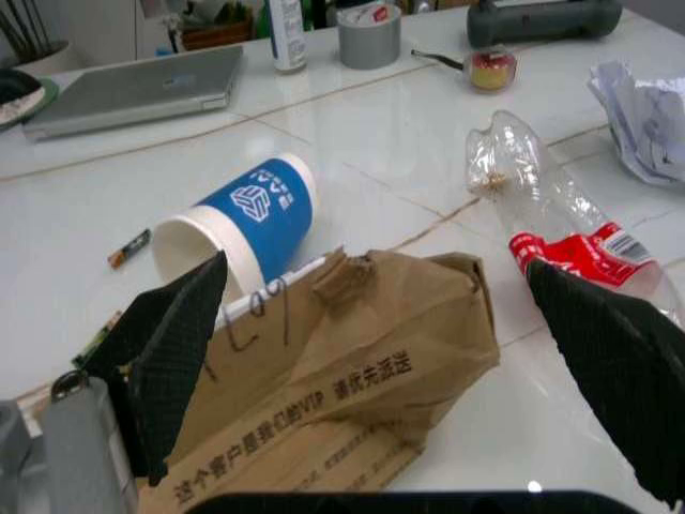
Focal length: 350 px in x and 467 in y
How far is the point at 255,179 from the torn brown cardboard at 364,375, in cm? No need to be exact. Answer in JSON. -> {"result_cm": 14}
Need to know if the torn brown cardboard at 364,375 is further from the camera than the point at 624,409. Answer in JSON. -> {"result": true}
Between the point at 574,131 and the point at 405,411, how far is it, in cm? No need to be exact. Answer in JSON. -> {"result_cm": 35}
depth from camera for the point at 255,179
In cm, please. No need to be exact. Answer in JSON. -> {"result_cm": 26}
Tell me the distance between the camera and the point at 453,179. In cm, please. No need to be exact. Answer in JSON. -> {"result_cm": 35}
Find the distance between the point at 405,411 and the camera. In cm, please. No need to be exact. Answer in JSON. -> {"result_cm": 18}
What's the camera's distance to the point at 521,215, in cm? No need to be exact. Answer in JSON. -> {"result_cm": 28}
